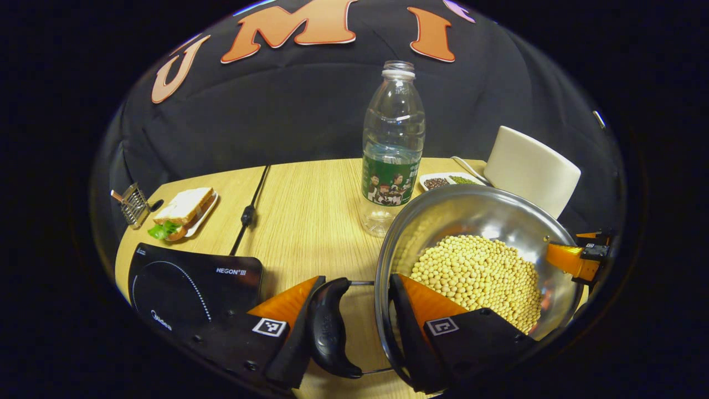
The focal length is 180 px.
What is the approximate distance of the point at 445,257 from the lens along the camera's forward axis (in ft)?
0.59

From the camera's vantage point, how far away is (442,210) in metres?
0.18

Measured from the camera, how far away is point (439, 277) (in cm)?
15.7

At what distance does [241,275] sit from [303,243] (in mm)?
102

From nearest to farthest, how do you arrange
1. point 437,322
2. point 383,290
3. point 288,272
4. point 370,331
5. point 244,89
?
point 437,322 < point 383,290 < point 370,331 < point 288,272 < point 244,89

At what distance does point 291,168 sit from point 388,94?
0.32 m

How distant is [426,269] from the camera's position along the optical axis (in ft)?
0.56

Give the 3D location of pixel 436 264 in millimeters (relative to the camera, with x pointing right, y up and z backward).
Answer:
(94, -84, -174)

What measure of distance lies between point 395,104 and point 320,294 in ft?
0.58

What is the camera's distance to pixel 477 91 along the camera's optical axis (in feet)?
0.94

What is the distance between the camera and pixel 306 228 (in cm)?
23.5

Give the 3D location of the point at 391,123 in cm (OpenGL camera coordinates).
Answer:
(3.3, 7.4, -13.6)

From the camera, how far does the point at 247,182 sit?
343 mm

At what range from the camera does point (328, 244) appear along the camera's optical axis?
8.42 inches

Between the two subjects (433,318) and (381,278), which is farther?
(381,278)

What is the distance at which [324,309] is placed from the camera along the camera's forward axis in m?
0.09

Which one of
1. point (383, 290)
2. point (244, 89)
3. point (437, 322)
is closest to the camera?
point (437, 322)

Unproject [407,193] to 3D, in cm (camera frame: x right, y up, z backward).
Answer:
(5.6, 0.7, -17.8)

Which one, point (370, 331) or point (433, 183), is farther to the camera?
point (433, 183)

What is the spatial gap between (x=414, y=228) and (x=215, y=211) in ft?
1.08

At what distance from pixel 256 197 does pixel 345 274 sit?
0.724 feet

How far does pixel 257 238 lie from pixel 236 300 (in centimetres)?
13.2
